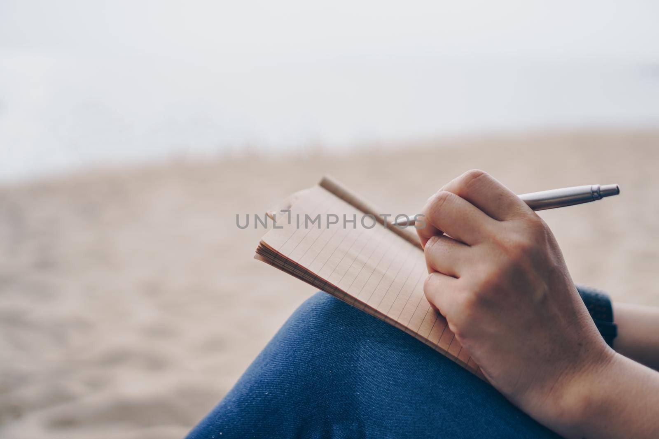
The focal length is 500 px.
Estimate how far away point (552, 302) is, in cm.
24.8
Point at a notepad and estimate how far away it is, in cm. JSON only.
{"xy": [357, 262], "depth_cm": 28.6}
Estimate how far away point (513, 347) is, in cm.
24.2
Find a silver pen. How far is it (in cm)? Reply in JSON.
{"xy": [553, 198], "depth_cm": 27.5}
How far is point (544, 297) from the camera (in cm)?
24.7
